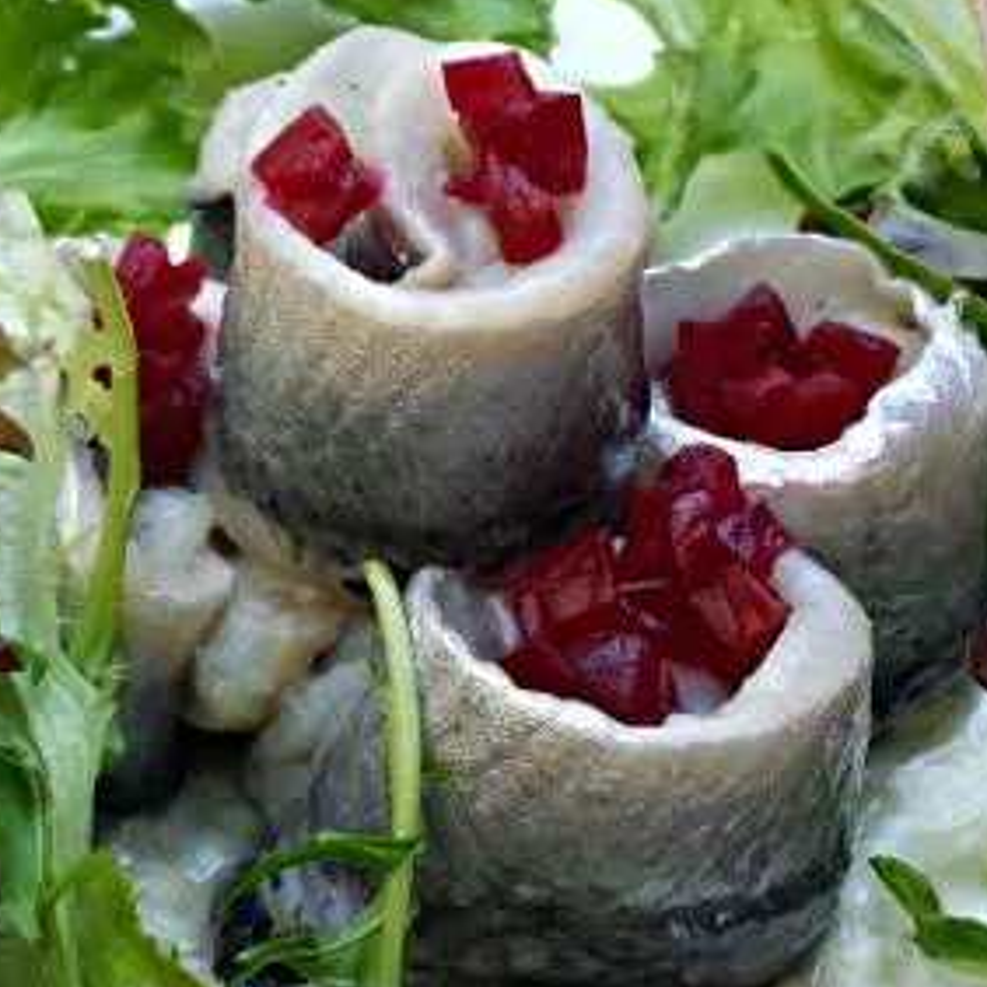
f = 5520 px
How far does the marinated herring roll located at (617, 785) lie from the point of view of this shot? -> 457 mm.
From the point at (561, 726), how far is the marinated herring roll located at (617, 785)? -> 7 mm.
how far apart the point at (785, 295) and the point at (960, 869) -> 57 mm.
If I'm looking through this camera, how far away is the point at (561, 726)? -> 456 mm.
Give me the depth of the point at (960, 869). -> 484 mm.
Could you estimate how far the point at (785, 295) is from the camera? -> 505 mm.
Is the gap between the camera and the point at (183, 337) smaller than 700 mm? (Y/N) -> Y.
